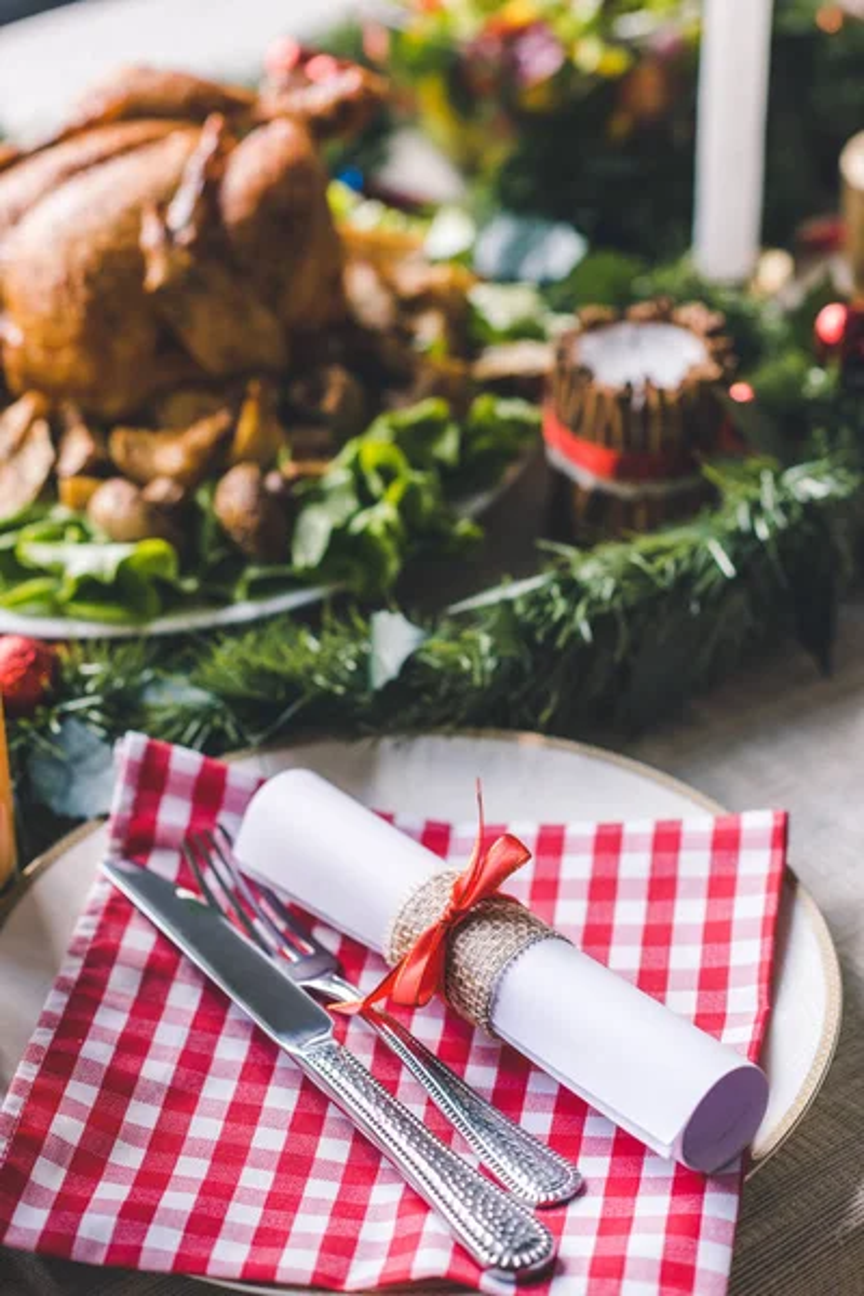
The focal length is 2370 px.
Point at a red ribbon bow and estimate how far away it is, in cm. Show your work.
Position in the image: (433, 940)
Opposite edges: (351, 1014), (510, 834)
Size in pixels = sqrt((510 - 351)^2 + (1014 - 834)^2) = 240 px
Actual size ≈ 7.7 cm
Depth = focal length * actual size / size in pixels = 2370 * 7.7 / 240 = 76.0 cm
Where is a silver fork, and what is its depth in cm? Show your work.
Position in the image: (331, 983)
Opposite edges: (189, 841), (569, 1199)
Size in pixels = sqrt((569 - 189)^2 + (1199 - 841)^2) = 522 px
Actual size ≈ 16.4 cm
Depth = focal length * actual size / size in pixels = 2370 * 16.4 / 522 = 74.5 cm
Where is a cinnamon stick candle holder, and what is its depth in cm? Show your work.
Position in the image: (636, 413)
Opposite edges: (603, 534), (666, 303)
Size in pixels = sqrt((666 - 603)^2 + (534 - 303)^2) = 239 px
Actual size ≈ 10.4 cm
Depth = focal length * actual size / size in pixels = 2370 * 10.4 / 239 = 103.1 cm
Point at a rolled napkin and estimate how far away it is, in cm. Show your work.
Position in the image: (510, 973)
Opposite edges: (255, 800), (752, 1137)
Size in pixels = sqrt((752 - 255)^2 + (1137 - 800)^2) = 600 px
Actual size ≈ 18.8 cm
Depth = focal length * actual size / size in pixels = 2370 * 18.8 / 600 = 74.3 cm
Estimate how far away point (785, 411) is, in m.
1.06
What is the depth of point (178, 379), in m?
1.06
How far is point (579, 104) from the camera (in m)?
1.37
